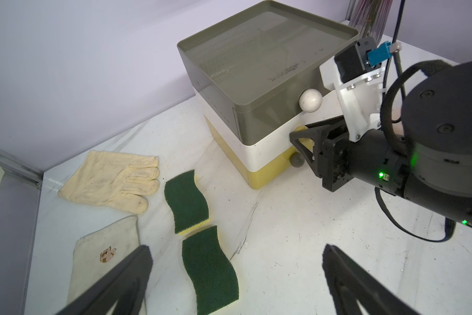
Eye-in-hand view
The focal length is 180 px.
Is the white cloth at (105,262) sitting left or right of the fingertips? Left.
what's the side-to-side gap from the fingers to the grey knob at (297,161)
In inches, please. 4 in right.
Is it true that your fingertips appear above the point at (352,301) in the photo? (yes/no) Yes.
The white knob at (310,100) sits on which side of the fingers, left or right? Right.
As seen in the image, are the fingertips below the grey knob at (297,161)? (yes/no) Yes.
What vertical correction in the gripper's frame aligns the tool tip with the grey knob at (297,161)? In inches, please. 3 in down.
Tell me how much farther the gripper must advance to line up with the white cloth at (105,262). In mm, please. 151 mm.
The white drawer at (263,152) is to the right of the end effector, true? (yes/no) Yes.
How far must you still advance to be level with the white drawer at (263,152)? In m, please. 0.19 m.
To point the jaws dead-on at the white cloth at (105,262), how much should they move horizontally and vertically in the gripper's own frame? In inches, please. 10 in left / 9 in down.
